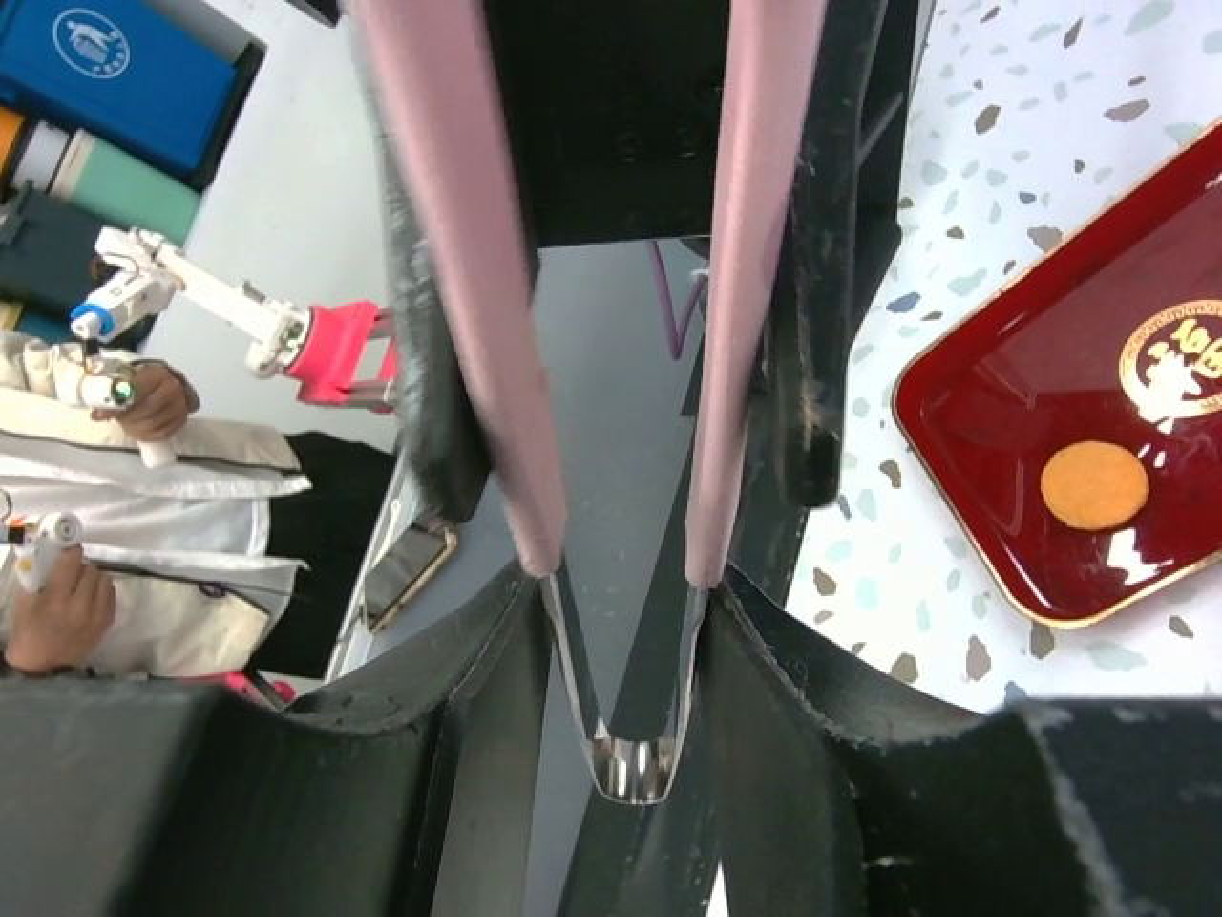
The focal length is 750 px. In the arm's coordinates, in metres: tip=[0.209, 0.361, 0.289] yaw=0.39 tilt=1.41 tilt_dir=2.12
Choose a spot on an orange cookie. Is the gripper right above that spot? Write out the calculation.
Orange cookie: pixel (1093, 486)
Going straight down, the gripper lands at: (1069, 713)
Error right in the image ≈ 0.036 m
Error up in the image ≈ 0.095 m
Image right, in the arm's axes = (cos(yaw), sin(yaw)) = (cos(0.39), sin(0.39)) = (0.925, 0.380)
Image up, in the arm's axes = (-sin(yaw), cos(yaw)) = (-0.380, 0.925)
Move = error right × image right + error up × image up = 0.036 × (0.925, 0.380) + 0.095 × (-0.380, 0.925) = (-0.003, 0.102) m
New position = tip + move = (0.209, 0.361) + (-0.003, 0.102) = (0.206, 0.463) m
Length of the move = √((-0.003)² + 0.102²) = 0.102 m
Lined up (within 0.02 m)? 0.102 ≥ 0.02, so no
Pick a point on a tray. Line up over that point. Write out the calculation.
Tray: pixel (1041, 373)
Going straight down, the gripper lands at: (1069, 713)
Error right in the image ≈ 0.027 m (measured in the arm's xy plane; from this camera angle, the point appears left of the landing spot)
Error up in the image ≈ 0.163 m
Image right, in the arm's axes = (cos(yaw), sin(yaw)) = (cos(0.39), sin(0.39)) = (0.925, 0.380)
Image up, in the arm's axes = (-sin(yaw), cos(yaw)) = (-0.380, 0.925)
Move = error right × image right + error up × image up = 0.027 × (0.925, 0.380) + 0.163 × (-0.380, 0.925) = (-0.037, 0.161) m
New position = tip + move = (0.209, 0.361) + (-0.037, 0.161) = (0.172, 0.522) m
Length of the move = √((-0.037)² + 0.161²) = 0.165 m
Lined up before moving (within 0.02 m)? 0.165 ≥ 0.02, so no
